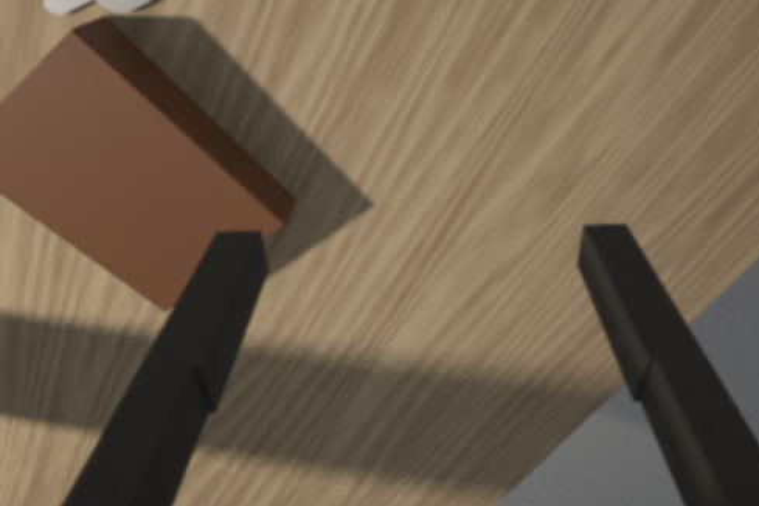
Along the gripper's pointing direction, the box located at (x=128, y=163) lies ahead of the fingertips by 9 cm.
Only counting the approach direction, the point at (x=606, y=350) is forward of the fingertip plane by 11 cm.
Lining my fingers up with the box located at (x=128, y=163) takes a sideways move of 11 cm left.
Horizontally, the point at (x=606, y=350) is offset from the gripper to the right.
